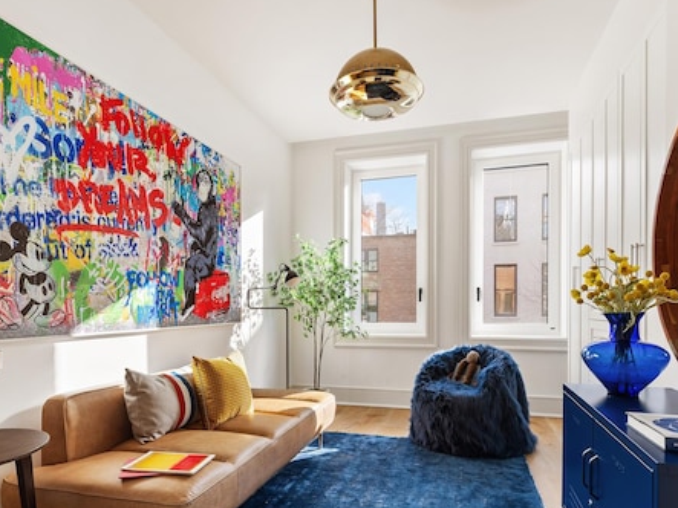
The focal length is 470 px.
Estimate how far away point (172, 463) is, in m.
1.866
